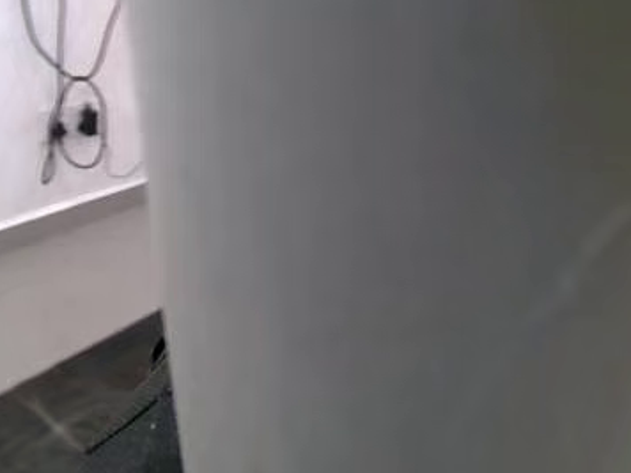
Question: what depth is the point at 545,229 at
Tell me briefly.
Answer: Roughly 4.4 centimetres.

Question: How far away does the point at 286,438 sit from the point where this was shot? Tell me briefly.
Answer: The point at 286,438 sits about 5.5 centimetres away.

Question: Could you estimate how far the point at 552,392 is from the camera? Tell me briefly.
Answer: 4.9 centimetres, roughly.

